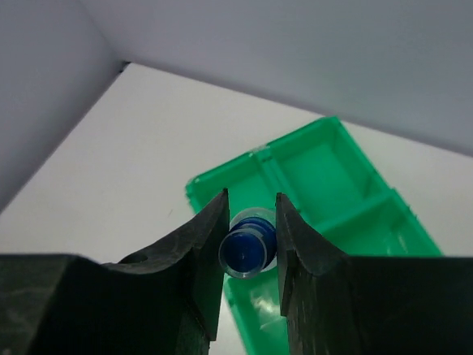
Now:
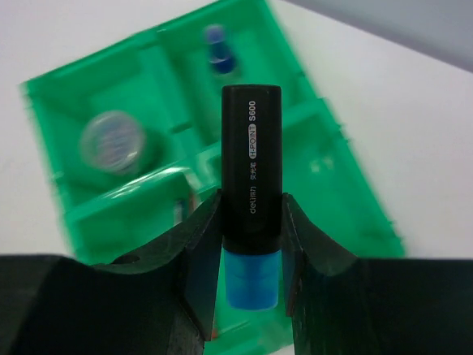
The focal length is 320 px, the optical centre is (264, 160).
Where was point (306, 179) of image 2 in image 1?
[383, 250]
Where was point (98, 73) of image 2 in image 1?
[225, 177]
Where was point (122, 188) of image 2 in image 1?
hidden
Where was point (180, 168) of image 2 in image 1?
hidden
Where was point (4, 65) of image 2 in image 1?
[153, 174]
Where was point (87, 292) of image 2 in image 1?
on the gripper
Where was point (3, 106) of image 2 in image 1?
[153, 203]
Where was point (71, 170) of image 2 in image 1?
hidden
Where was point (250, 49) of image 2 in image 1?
[328, 157]
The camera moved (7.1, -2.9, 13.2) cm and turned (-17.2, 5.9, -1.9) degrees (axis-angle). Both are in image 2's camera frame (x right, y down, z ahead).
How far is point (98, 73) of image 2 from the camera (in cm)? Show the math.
Match in image 1: (225, 177)
Lens distortion: small
Without the rotation = (225, 177) rotated by (17.2, -5.9, 1.9) degrees = (190, 77)
Disparity in x = 190 - 98 = 92 px
Pixels from centre = 190 - 264 = -74 px
Depth = (focal length · move right - pixels from centre · move ahead) / disparity = (320 · 7.1 - (-74) · 13.2) / 92 = (2272 - (-976.8)) / 92 = 3248.8 / 92 = 35.3 cm
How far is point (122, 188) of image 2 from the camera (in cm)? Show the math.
Match in image 1: hidden, so can't triangulate
Depth ≈ 26.1 cm
